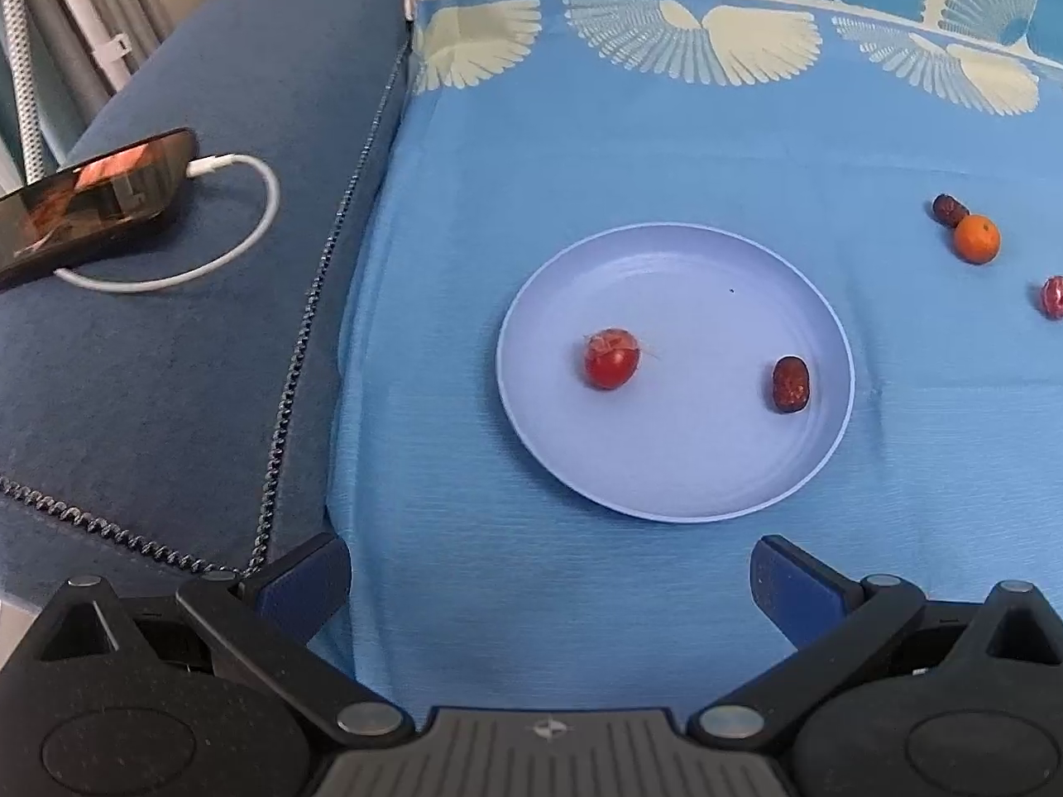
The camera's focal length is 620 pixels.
Look at the pale blue plate at pixel x=705, y=500. Is the blue cloth at pixel x=655, y=169 closer to the camera than that, or farther?
Options: farther | closer
farther

What horizontal direction, left or right, takes the blue cloth at pixel x=655, y=169 to the phone in this picture?
Options: left | right
left

Should the dark red date go left or right if it is to be horizontally centred in this photo?
Options: left | right
left

In this photo, which way must the red tomato-like fruit at pixel x=610, y=359 travel vertically to reach the phone: up or down?
Options: up | down
up

For reaching the blue cloth at pixel x=655, y=169, does the pale blue plate at pixel x=705, y=500 go up or down in the picture?
Options: up | down
up

Where the phone is the reference, is the red tomato-like fruit at pixel x=610, y=359 right or left of it in the photo?
Options: left | right
right

To reach the phone, which way would the pale blue plate at pixel x=705, y=500 need to slide across the image, right or left?
Options: left | right
left

